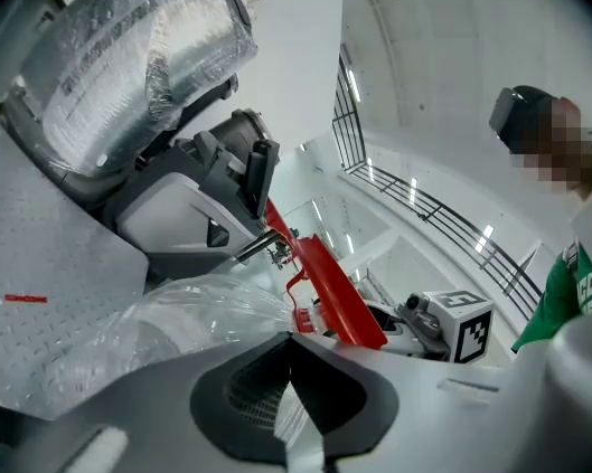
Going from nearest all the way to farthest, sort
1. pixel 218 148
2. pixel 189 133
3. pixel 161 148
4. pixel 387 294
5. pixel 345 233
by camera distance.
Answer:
pixel 218 148, pixel 161 148, pixel 189 133, pixel 387 294, pixel 345 233

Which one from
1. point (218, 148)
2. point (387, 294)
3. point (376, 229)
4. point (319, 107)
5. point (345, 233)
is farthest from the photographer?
point (345, 233)

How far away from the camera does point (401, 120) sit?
4556 millimetres

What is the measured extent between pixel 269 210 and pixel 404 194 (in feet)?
11.550

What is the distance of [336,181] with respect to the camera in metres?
4.506

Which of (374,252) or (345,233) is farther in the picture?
(345,233)

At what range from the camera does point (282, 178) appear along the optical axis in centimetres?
524.4

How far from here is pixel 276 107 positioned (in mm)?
1821

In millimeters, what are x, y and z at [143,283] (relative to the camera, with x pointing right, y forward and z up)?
(-601, 517, -170)

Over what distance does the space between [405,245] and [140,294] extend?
11.288 ft

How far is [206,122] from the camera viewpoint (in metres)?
1.586

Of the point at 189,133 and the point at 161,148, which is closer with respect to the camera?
the point at 161,148

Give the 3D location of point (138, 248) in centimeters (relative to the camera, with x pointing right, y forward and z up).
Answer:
(-69.4, 58.6, -3.6)

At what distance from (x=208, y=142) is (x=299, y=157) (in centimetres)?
486.5

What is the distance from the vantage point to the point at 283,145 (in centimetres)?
213.9

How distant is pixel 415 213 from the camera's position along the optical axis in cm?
319.0

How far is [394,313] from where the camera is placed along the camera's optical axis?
0.191 meters

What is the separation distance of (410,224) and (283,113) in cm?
267.9

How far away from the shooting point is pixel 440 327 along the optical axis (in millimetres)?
135

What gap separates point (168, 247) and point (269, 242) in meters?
1.609

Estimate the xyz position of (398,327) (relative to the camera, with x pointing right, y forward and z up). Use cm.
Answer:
(11.7, 15.9, -9.9)

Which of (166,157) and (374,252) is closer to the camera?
(166,157)

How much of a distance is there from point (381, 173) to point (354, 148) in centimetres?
102.5
